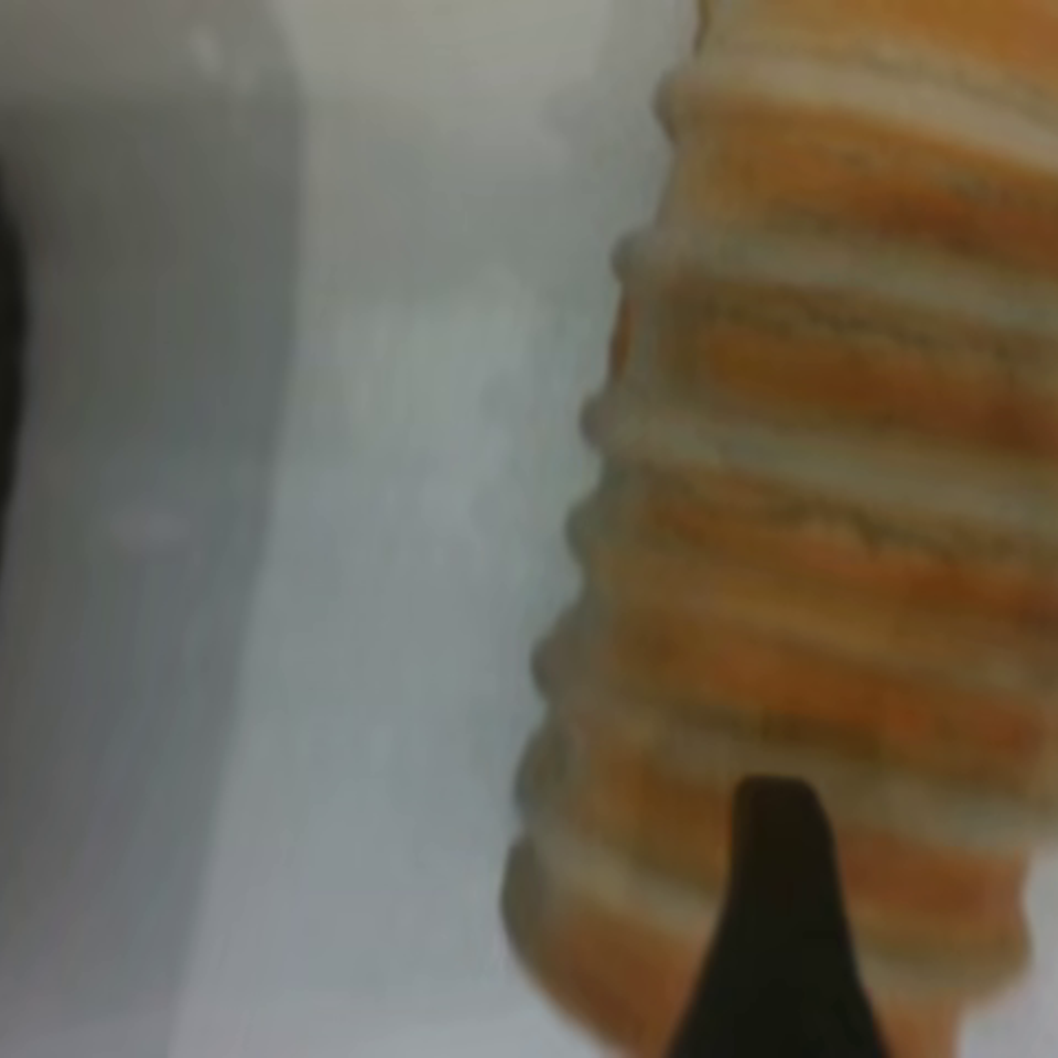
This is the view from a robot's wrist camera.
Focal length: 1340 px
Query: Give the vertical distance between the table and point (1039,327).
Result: It's 3.5 centimetres up.
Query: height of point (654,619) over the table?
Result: Its height is 3.6 centimetres.
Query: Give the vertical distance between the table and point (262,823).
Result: It's 0.0 centimetres up.
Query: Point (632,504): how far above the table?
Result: Its height is 3.1 centimetres.
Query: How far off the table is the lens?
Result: It's 18.1 centimetres up.
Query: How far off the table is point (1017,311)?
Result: Its height is 3.5 centimetres.
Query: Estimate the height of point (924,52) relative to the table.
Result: Its height is 3.5 centimetres.
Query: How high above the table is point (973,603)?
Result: Its height is 3.8 centimetres.
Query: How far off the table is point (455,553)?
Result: Its height is 0.0 centimetres.
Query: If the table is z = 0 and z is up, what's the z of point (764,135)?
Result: Its height is 3.3 centimetres.
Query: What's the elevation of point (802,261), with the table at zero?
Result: Its height is 3.7 centimetres.
